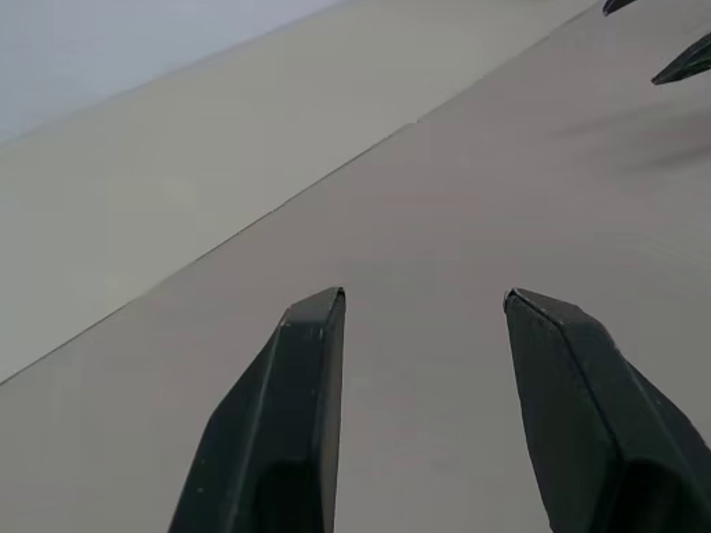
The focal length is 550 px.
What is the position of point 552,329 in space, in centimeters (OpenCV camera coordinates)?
(2.8, 0.9, 7.6)

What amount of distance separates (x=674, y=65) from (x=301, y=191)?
0.29 m

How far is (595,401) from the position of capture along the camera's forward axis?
64 mm

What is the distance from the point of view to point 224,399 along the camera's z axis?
6.9cm

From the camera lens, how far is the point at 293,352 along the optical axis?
7.2 cm

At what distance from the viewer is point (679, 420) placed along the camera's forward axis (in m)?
0.06

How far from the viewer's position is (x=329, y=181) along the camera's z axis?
458 mm

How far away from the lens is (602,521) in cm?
6.2

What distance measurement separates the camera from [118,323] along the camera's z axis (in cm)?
35.2

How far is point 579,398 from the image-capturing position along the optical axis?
0.215ft

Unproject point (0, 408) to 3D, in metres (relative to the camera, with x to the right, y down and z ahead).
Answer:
(-0.202, 0.081, 0.309)

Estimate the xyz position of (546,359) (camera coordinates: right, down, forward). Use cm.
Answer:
(2.8, 1.4, 7.8)

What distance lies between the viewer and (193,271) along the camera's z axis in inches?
15.10

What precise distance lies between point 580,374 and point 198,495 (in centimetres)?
4.8
